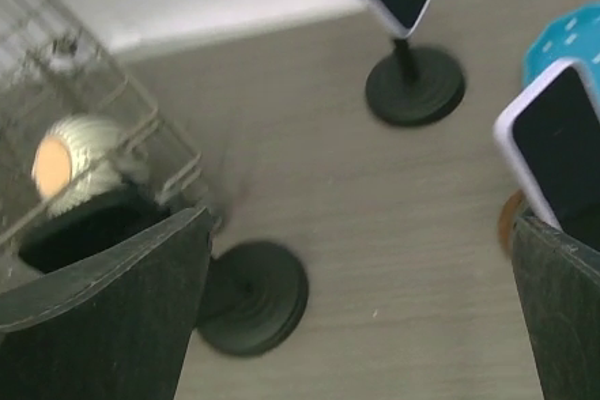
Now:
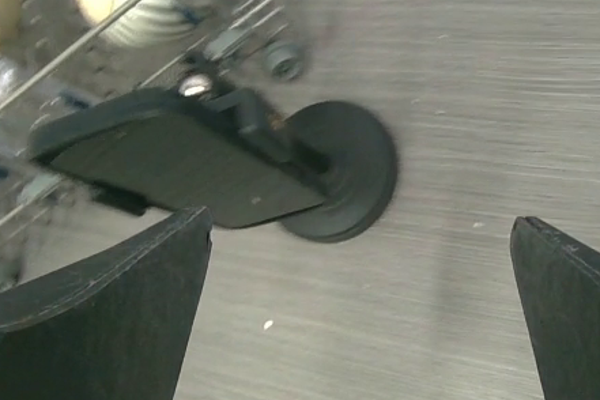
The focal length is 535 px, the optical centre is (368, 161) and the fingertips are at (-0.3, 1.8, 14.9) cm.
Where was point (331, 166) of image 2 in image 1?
[251, 290]
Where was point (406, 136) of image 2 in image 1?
[310, 258]
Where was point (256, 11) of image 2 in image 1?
[183, 176]
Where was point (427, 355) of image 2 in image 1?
out of view
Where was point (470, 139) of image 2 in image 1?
[359, 250]
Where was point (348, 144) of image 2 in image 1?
[265, 271]
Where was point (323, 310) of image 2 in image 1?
out of view
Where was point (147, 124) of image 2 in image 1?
[110, 214]
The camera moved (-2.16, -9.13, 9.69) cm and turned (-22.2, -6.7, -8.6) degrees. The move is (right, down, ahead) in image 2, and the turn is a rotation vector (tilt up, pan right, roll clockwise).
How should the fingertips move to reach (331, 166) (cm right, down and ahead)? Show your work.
In image 1: (251, 290)
Lens distortion: small
Without the rotation = (251, 290) rotated by (22.2, 6.7, 8.6) degrees = (315, 66)
Shift in y = 66 - 166 = -100 px
Pixels from centre = 66 - 161 = -95 px
Depth = (focal length × move down - pixels from centre × move ahead) / shift = (535 × (-9.13) - (-95) × 9.69) / (-100) = (-4884.55 - (-920.55)) / (-100) = -3964 / (-100) = 39.6 cm
Right of the camera = (x - centre x) × depth / focal length = (331 - 368) × 39.6 / 535 = -2.7 cm
Down from the camera = (y - centre y) × depth / focal length = (166 - 161) × 39.6 / 535 = 0.4 cm
Offset = (right, down, depth) - fingertips = (-2.7, 0.4, 39.6) - (-0.3, 1.8, 14.9) = (-2.4, -1.4, 24.7) cm
Would closing now pinch that exact spot? no
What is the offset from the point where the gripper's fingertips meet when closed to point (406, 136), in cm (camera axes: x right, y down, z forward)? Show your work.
In image 1: (310, 258)
Lens distortion: small
Without the rotation = (310, 258) rotated by (22.2, 6.7, 8.6) degrees = (375, 44)
Shift in y = 44 - 136 = -92 px
Pixels from centre = 44 - 161 = -117 px
Depth = (focal length × move down - pixels from centre × move ahead) / shift = (535 × (-9.13) - (-117) × 9.69) / (-92) = (-4884.55 - (-1133.73)) / (-92) = -3750.82 / (-92) = 40.8 cm
Right of the camera = (x - centre x) × depth / focal length = (406 - 368) × 40.8 / 535 = 2.9 cm
Down from the camera = (y - centre y) × depth / focal length = (136 - 161) × 40.8 / 535 = -1.9 cm
Offset = (right, down, depth) - fingertips = (2.9, -1.9, 40.8) - (-0.3, 1.8, 14.9) = (3.2, -3.7, 25.9) cm
Would closing now pinch that exact spot? no
